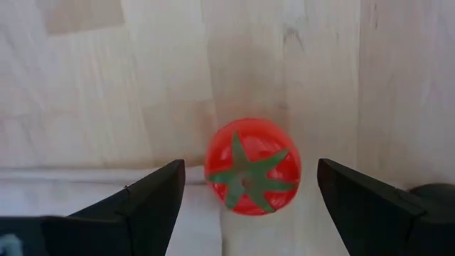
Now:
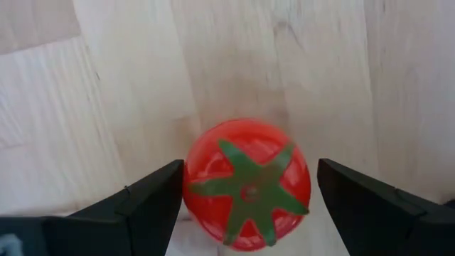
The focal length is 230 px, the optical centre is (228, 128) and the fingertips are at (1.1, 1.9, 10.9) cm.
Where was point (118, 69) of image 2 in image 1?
[152, 55]
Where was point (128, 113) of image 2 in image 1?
[156, 93]
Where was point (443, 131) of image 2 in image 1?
[413, 133]
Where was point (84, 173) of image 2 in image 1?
[115, 140]
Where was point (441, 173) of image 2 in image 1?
[407, 165]
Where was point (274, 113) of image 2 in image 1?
[278, 106]
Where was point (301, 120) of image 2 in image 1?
[299, 114]
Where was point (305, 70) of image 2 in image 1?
[306, 72]
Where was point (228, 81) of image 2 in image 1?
[242, 75]
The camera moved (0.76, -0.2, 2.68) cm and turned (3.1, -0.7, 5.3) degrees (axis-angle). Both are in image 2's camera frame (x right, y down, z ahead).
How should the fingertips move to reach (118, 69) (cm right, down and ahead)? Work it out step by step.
Match in image 1: (152, 55)
Lens distortion: small
Without the rotation = (152, 55) rotated by (-3.1, 0.7, -5.3) degrees = (150, 76)
Parallax in x = 150 - 118 = 32 px
Pixels from centre = 150 - 228 = -78 px
Depth = (focal length * move right - pixels from centre * move ahead) / parallax = (230 * 0.76 - (-78) * 2.68) / 32 = (174.8 - (-209.04)) / 32 = 383.84 / 32 = 12.0 cm
Right of the camera = (x - centre x) * depth / focal length = (118 - 228) * 12.0 / 230 = -5.7 cm
Down from the camera = (y - centre y) * depth / focal length = (69 - 128) * 12.0 / 230 = -3.1 cm
From the fingertips = (right, down, depth) - fingertips = (-5.7, -3.1, 12.0) - (1.1, 1.9, 10.9) = (-6.8, -5.0, 1.1) cm
Between the fingers? no
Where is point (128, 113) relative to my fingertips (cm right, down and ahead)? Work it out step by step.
Match in image 1: (156, 93)
Lens distortion: small
Without the rotation = (156, 93) rotated by (-3.1, 0.7, -5.3) degrees = (157, 112)
Parallax in x = 157 - 128 = 29 px
Pixels from centre = 157 - 228 = -71 px
Depth = (focal length * move right - pixels from centre * move ahead) / parallax = (230 * 0.76 - (-71) * 2.68) / 29 = (174.8 - (-190.28)) / 29 = 365.08 / 29 = 12.6 cm
Right of the camera = (x - centre x) * depth / focal length = (128 - 228) * 12.6 / 230 = -5.5 cm
Down from the camera = (y - centre y) * depth / focal length = (113 - 128) * 12.6 / 230 = -0.8 cm
From the fingertips = (right, down, depth) - fingertips = (-5.5, -0.8, 12.6) - (1.1, 1.9, 10.9) = (-6.6, -2.7, 1.7) cm
Between the fingers? no
